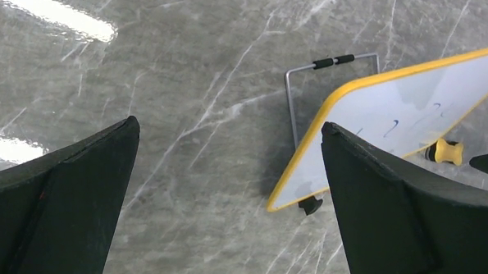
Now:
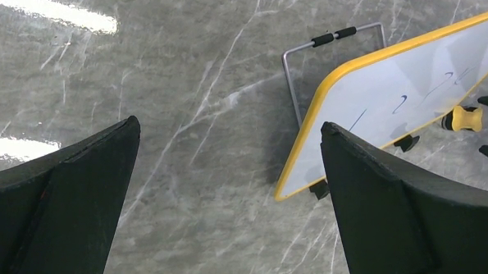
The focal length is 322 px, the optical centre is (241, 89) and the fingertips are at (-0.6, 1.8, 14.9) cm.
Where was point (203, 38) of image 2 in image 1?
[215, 49]
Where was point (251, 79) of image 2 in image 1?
[254, 93]
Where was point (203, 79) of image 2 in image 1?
[211, 87]
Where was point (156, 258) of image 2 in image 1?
[146, 258]
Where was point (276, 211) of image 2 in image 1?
[265, 223]
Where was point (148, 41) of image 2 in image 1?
[164, 46]
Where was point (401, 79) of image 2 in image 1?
[395, 103]
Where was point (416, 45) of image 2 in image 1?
[412, 73]
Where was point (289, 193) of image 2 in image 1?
[280, 205]
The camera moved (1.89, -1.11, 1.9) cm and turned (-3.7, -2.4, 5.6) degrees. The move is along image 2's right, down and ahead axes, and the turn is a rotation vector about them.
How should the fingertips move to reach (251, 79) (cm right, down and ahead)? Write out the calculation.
In image 1: (254, 93)
Lens distortion: small
Corrected for the turn = (254, 93) rotated by (3.7, 2.4, -5.6) degrees = (267, 70)
Disparity in x = 267 − 251 = 16 px
Pixels from centre = 267 − 241 = 26 px
Depth = (focal length × move right − pixels from centre × move ahead) ÷ disparity = (322 × 1.89 − 26 × 1.9) ÷ 16 = (608.58 − 49.4) ÷ 16 = 559.18 ÷ 16 = 34.9 cm
Right of the camera = (x − centre x) × depth ÷ focal length = (251 − 241) × 34.9 ÷ 322 = 1.1 cm
Down from the camera = (y − centre y) × depth ÷ focal length = (79 − 89) × 34.9 ÷ 322 = -1.1 cm
From the fingertips = (right, down, depth) − fingertips = (1.1, -1.1, 34.9) − (-0.6, 1.8, 14.9) = (1.7, -2.9, 20.0) cm
Would the fingertips close on that exact spot? no
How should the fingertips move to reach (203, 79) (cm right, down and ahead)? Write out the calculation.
In image 1: (211, 87)
Lens distortion: small
Corrected for the turn = (211, 87) rotated by (3.7, 2.4, -5.6) degrees = (223, 69)
Disparity in x = 223 − 203 = 20 px
Pixels from centre = 223 − 241 = -18 px
Depth = (focal length × move right − pixels from centre × move ahead) ÷ disparity = (322 × 1.89 − (-18) × 1.9) ÷ 20 = (608.58 − (-34.2)) ÷ 20 = 642.78 ÷ 20 = 32.1 cm
Right of the camera = (x − centre x) × depth ÷ focal length = (203 − 241) × 32.1 ÷ 322 = -3.8 cm
Down from the camera = (y − centre y) × depth ÷ focal length = (79 − 89) × 32.1 ÷ 322 = -1.0 cm
From the fingertips = (right, down, depth) − fingertips = (-3.8, -1.0, 32.1) − (-0.6, 1.8, 14.9) = (-3.2, -2.8, 17.2) cm
Would the fingertips close on that exact spot? no
